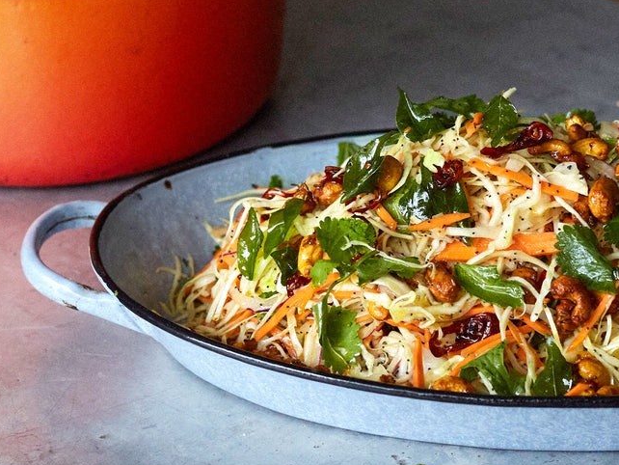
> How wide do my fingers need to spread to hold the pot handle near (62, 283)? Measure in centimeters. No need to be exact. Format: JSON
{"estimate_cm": 7}
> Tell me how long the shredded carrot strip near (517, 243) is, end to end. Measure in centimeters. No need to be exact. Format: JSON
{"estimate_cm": 6}
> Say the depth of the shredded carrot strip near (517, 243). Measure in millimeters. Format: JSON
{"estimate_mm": 776}
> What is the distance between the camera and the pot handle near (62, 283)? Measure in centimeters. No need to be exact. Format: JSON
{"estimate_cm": 80}
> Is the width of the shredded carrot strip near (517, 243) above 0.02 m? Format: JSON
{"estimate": false}
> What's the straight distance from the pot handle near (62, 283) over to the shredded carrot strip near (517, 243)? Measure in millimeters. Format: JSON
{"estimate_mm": 224}
